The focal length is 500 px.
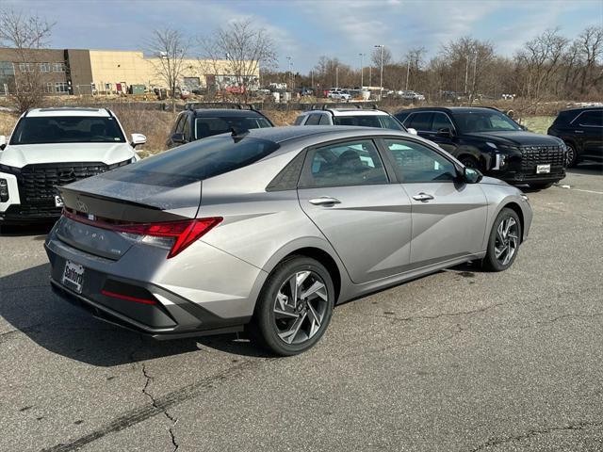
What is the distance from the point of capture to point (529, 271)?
5.53 meters

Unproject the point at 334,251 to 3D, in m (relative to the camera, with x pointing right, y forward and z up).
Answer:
(0.25, 3.73, -0.19)

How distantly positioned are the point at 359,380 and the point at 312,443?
2.32 ft

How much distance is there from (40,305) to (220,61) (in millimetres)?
20971

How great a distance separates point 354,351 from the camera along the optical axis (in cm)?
368

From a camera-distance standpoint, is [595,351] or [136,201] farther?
[595,351]

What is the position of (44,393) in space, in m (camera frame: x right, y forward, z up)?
(-1.59, 3.11, -1.03)

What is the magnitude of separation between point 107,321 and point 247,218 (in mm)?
1106

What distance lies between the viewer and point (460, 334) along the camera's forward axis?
3.97 meters

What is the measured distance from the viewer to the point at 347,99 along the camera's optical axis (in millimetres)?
60625

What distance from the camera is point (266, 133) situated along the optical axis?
4176 millimetres

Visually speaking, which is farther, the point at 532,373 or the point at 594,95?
the point at 594,95

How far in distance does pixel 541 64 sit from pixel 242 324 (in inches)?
1216

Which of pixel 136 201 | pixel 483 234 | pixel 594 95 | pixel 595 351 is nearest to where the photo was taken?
pixel 136 201

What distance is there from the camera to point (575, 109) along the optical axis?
47.6 feet

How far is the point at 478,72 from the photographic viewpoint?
42219mm

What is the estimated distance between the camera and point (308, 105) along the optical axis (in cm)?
3550

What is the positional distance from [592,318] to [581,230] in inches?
146

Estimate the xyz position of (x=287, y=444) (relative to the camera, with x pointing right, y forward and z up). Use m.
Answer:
(-0.07, 2.64, -1.15)

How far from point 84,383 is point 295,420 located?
1406mm

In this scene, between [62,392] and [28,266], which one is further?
[28,266]

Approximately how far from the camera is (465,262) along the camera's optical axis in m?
5.11

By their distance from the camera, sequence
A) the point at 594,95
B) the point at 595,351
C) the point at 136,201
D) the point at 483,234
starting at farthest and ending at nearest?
the point at 594,95, the point at 483,234, the point at 595,351, the point at 136,201
